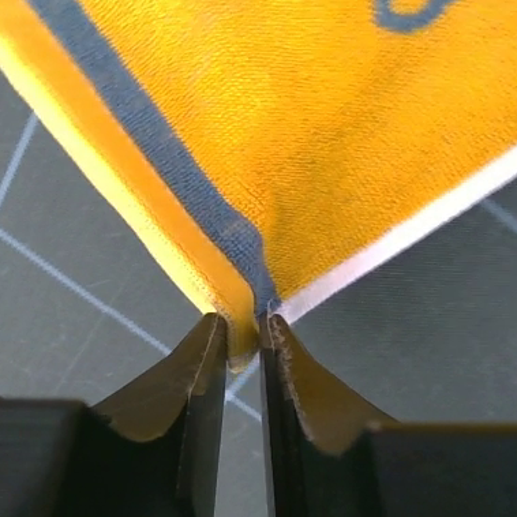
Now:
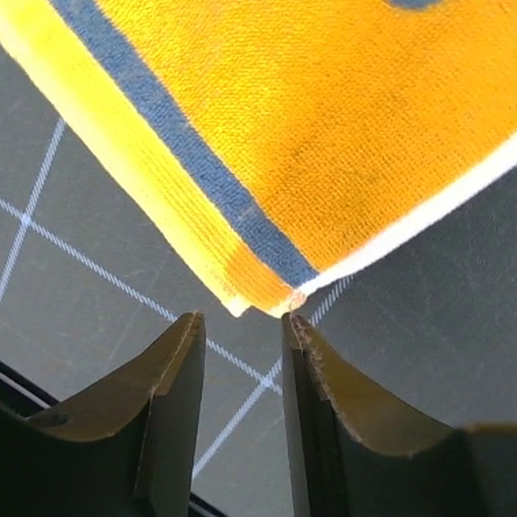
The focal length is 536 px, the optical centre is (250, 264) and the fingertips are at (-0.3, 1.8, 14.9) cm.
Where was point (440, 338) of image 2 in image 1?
[398, 358]
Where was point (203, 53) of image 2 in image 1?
[192, 63]
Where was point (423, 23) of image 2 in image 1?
[409, 47]
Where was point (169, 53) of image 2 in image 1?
[156, 62]
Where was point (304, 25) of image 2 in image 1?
[295, 40]
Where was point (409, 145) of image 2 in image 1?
[387, 167]
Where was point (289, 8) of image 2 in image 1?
[281, 23]
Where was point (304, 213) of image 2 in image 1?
[281, 231]
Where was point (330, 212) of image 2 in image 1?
[302, 232]
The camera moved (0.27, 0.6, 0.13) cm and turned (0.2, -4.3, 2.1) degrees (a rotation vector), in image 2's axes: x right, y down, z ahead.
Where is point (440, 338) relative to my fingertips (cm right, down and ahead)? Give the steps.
In image 1: (398, 358)
Lens distortion: small
With the camera's turn undone = (398, 358) rotated by (-0.2, 4.3, -2.1) degrees = (446, 356)
Shift in y = 356 − 338 = 18 px
Pixels from centre = 356 − 264 = 92 px
Depth = (focal length × move down − pixels from centre × move ahead) / shift = (536 × 0.6 − 92 × 0.13) / 18 = (321.6 − 11.96) / 18 = 309.64 / 18 = 17.2 cm
Right of the camera = (x − centre x) × depth / focal length = (440 − 250) × 17.2 / 536 = 6.1 cm
Down from the camera = (y − centre y) × depth / focal length = (338 − 264) × 17.2 / 536 = 2.4 cm
Offset = (right, down, depth) − fingertips = (6.1, 2.4, 17.2) − (-0.3, 1.8, 14.9) = (6.4, 0.6, 2.3) cm
Is that point where the fingertips would close? no
